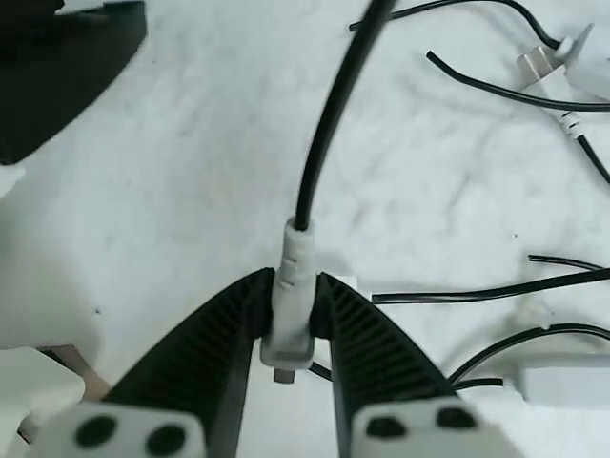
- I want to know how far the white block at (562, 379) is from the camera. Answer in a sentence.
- The white block at (562, 379) sits about 7.7 inches away.
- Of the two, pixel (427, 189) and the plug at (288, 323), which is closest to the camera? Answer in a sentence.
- The plug at (288, 323) is closer.
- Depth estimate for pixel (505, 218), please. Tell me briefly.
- Roughly 9.1 inches.
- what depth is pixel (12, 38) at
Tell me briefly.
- About 5.8 inches.
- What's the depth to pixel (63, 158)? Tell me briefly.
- Approximately 10.4 inches.
